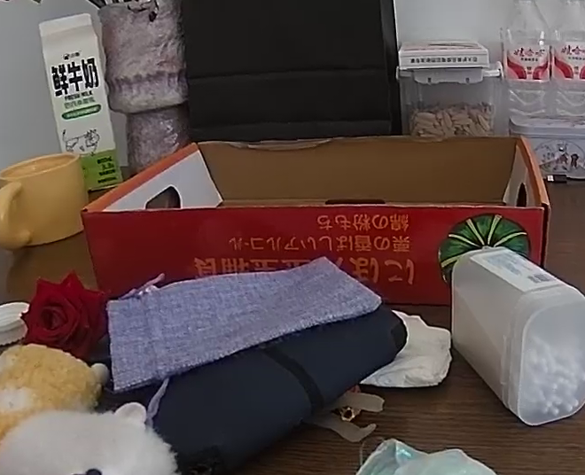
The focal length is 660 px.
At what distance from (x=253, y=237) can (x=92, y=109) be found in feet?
1.537

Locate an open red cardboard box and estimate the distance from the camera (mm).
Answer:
(320, 237), 432 mm

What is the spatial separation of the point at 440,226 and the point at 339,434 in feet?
0.522

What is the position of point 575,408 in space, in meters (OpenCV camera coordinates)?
(0.140, 0.082, 0.297)

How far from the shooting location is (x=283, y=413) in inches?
11.50

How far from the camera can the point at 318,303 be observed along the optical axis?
349 millimetres

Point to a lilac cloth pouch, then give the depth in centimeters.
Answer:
(230, 315), 37.2 centimeters

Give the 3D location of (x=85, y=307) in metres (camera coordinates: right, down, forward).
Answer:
(-0.130, 0.041, 0.398)

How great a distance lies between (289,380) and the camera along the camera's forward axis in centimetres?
30.1

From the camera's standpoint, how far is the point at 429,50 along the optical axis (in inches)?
26.81

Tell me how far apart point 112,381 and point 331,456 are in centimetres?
12.4

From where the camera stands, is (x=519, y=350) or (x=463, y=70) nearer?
(x=519, y=350)

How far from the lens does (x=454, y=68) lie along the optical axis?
0.687 meters

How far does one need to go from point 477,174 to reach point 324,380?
0.369 metres

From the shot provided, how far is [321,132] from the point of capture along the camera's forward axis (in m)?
0.789

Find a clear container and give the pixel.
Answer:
(524, 332)

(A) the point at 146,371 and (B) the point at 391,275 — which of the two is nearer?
(A) the point at 146,371

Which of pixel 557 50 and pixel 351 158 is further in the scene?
pixel 557 50

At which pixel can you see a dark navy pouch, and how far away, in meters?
(267, 385), 0.299 meters

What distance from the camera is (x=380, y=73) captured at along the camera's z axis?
2.450 ft

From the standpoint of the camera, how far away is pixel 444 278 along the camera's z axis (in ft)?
1.378
